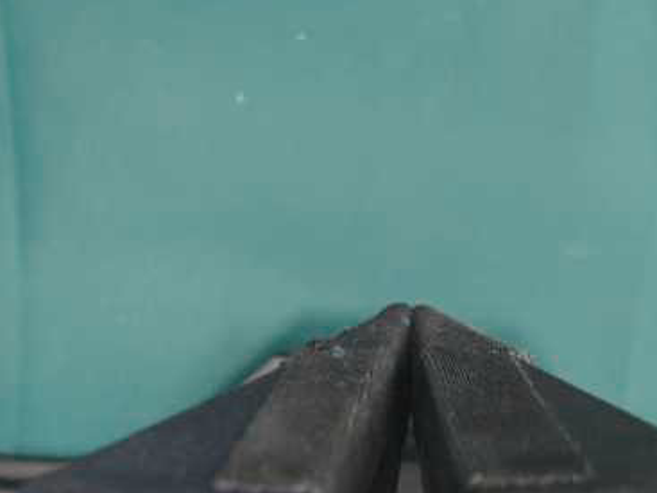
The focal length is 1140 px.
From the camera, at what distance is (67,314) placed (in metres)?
0.45

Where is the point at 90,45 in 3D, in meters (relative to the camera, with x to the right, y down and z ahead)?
(-0.087, -0.073, 0.424)

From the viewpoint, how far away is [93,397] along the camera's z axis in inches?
18.18

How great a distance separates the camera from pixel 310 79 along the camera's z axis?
0.42 m

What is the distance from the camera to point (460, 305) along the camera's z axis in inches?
17.42

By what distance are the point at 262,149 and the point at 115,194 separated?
5.9cm

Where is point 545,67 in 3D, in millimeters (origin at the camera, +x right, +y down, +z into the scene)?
(79, -66, 416)

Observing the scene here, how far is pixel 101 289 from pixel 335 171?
0.10m

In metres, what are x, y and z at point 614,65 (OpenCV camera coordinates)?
(0.105, -0.066, 0.414)

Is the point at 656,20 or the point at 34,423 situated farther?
the point at 34,423

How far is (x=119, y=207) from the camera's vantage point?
440 mm

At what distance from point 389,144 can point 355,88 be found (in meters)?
0.02

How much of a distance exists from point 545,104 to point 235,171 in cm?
11.8

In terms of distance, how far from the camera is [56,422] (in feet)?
1.53

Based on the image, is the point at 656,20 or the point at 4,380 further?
the point at 4,380

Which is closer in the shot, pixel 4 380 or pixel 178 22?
pixel 178 22

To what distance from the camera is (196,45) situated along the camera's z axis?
1.384ft

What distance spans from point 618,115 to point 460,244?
0.08 meters

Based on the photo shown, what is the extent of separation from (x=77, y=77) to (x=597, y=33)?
191mm

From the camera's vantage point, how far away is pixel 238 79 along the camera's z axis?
42.4 centimetres

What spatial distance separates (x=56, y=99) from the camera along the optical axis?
1.411 ft
